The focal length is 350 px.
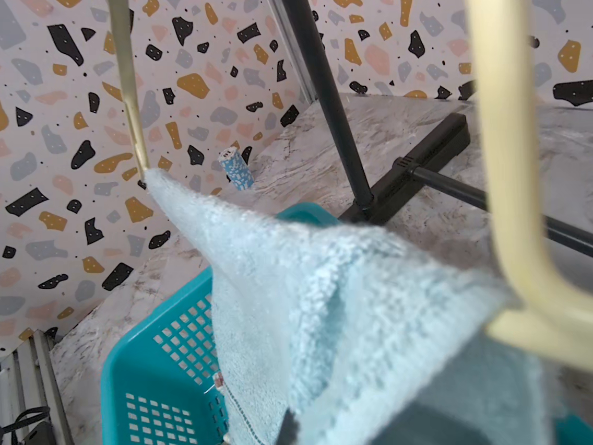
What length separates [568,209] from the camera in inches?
14.46

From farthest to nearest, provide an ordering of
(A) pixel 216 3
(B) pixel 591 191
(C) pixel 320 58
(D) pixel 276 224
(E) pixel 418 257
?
(A) pixel 216 3 → (B) pixel 591 191 → (C) pixel 320 58 → (D) pixel 276 224 → (E) pixel 418 257

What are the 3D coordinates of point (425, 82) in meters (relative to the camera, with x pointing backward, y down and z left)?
(-0.636, -0.239, -0.236)

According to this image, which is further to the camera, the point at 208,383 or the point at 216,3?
the point at 216,3

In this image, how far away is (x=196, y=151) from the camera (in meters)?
0.73

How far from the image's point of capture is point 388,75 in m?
0.69

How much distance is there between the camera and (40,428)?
0.45m

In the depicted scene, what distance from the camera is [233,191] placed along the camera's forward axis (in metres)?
0.68

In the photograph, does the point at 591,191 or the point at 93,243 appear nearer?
the point at 591,191

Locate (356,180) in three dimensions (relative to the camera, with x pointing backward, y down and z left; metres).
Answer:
(-0.422, -0.047, -0.073)

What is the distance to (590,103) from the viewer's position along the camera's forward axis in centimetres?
47.3

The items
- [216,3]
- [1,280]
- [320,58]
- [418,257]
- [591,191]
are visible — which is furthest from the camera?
[216,3]

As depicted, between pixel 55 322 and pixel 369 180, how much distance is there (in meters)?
0.60

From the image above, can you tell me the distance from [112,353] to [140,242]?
0.39 m

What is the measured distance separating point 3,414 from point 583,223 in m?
0.78

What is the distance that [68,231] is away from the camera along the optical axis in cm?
62.1

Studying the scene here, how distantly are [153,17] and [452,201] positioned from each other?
57.1 centimetres

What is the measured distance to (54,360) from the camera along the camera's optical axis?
1.819ft

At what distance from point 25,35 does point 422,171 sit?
0.60 m

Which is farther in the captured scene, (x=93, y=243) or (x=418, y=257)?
(x=93, y=243)

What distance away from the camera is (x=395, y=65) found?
65.9cm

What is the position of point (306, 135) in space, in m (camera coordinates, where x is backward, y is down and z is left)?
(-0.711, -0.165, -0.021)

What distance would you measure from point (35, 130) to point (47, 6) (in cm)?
17.2
